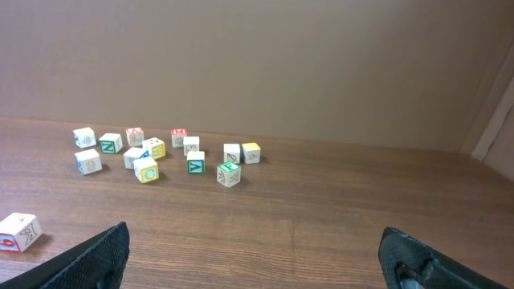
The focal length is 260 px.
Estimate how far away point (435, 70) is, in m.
0.568
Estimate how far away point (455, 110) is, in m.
0.606
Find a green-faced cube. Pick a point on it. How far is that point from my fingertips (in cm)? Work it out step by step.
Where the fingertips would meet: pixel (253, 239), depth ~ 9.5 cm
Green-faced cube: pixel (229, 169), depth ~ 43.4 cm
Forward = object depth - fingertip depth = 43.4 - 9.5 = 33.9 cm
Right of the fingertips ~ -4.1 cm
Down from the fingertips ~ 0.8 cm
Total distance = sqrt(forward**2 + right**2 + down**2) = sqrt(33.9**2 + (-4.1)**2 + 0.8**2) = 34.2 cm
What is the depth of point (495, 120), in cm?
60.0
